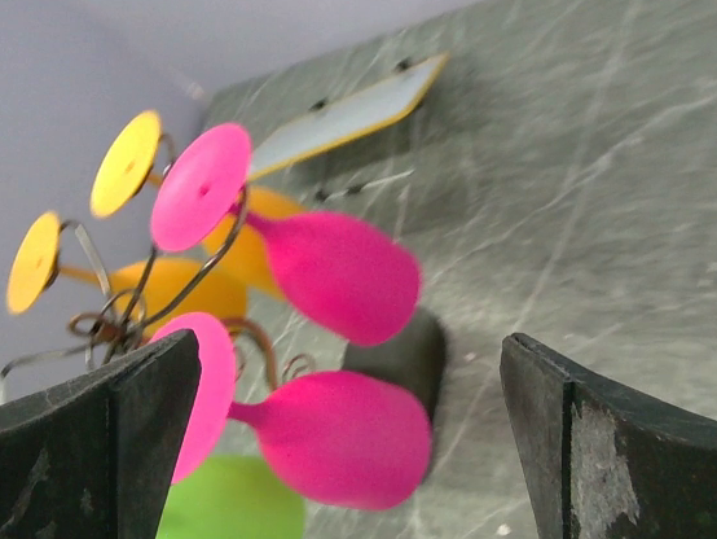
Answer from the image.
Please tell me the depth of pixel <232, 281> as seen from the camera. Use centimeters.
I'd say 47.0 cm.
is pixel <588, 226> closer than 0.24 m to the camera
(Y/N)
N
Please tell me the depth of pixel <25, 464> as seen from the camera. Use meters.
Around 0.070 m.
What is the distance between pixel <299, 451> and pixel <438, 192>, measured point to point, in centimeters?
About 41.5 cm.
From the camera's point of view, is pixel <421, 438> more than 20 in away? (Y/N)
N
